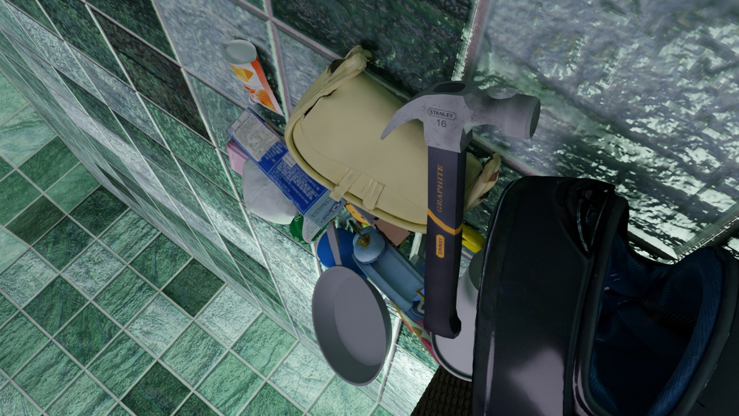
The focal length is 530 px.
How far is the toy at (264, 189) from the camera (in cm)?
87.9
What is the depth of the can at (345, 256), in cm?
95.6
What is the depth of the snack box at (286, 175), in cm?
77.6
